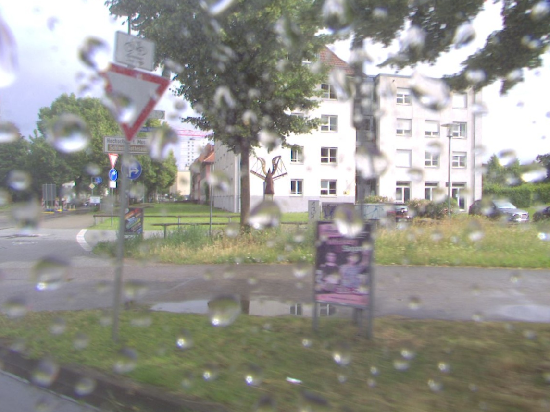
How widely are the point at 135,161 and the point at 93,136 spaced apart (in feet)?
33.1

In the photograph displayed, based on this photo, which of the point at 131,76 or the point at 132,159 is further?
the point at 132,159

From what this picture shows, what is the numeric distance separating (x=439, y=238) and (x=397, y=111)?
104 ft

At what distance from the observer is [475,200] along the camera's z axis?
43.8m

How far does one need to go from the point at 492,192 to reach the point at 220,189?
93.2ft

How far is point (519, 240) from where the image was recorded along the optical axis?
38.9ft

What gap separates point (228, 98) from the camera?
40.7 feet

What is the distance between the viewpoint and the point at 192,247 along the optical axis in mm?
12726

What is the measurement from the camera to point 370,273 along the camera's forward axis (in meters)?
4.93

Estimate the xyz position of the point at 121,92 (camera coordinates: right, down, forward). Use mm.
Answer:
(-1517, -1082, 4770)

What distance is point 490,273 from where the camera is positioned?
30.0 feet

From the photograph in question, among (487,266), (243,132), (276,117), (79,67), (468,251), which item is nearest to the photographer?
(79,67)

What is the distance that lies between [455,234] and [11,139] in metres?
79.7

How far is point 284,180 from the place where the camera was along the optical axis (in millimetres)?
40100

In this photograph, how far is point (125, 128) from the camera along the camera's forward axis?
4.81m

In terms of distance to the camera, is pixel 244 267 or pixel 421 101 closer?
pixel 244 267

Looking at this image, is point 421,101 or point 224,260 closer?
point 224,260

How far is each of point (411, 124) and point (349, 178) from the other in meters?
7.76

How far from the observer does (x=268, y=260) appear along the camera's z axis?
10831mm

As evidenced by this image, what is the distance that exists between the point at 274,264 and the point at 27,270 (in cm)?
526

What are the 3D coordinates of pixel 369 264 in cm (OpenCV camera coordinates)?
(102, 60, 498)

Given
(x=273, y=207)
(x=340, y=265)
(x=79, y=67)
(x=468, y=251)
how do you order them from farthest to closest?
(x=273, y=207) > (x=468, y=251) > (x=340, y=265) > (x=79, y=67)

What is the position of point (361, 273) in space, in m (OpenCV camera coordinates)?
(0.93, 0.69, 5.01)
